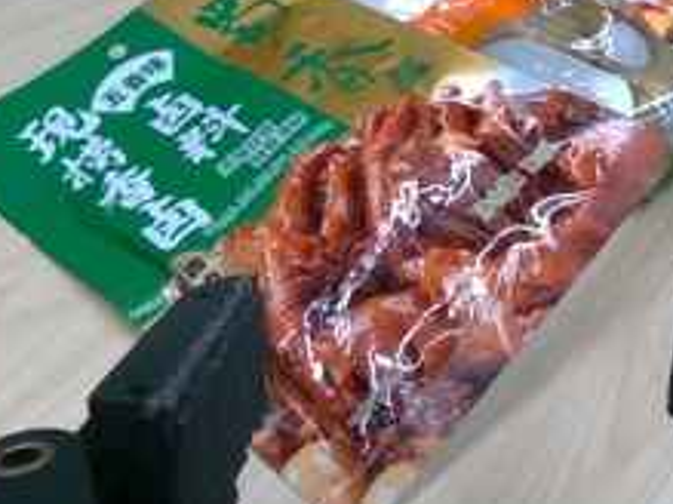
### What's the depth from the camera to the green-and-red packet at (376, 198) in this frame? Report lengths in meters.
0.222 metres

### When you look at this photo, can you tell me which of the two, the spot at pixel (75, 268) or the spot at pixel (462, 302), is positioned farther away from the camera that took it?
the spot at pixel (75, 268)

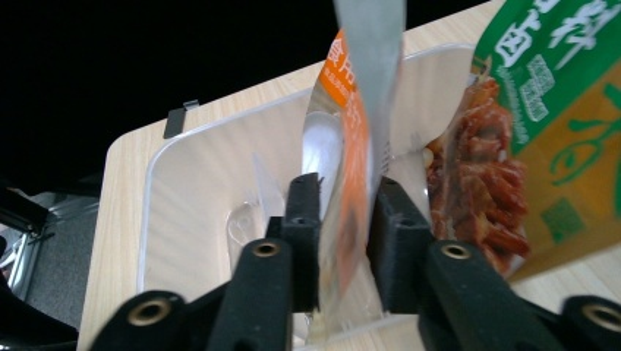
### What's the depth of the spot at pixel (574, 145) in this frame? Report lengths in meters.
0.116 metres

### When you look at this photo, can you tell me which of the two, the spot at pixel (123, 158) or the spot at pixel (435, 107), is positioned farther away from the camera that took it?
the spot at pixel (123, 158)

